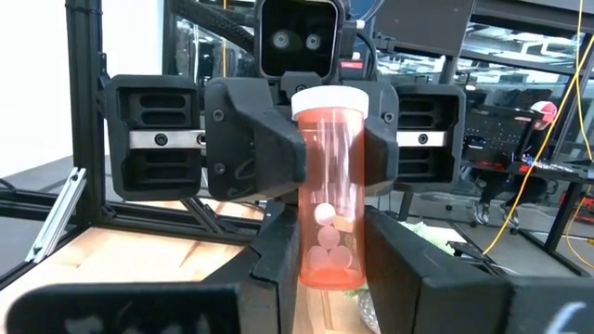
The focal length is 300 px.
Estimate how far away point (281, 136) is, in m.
0.104
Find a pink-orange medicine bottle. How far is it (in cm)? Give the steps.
Position in the image: (330, 107)
Opposite edges: (329, 85), (329, 289)
Span in pixels = 289 - 85 = 204 px
True span ≈ 6.7 cm
Depth = focal length · true span / span in pixels = 300 · 6.7 / 204 = 9.9 cm
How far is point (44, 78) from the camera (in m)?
2.003
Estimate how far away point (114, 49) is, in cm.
267.2
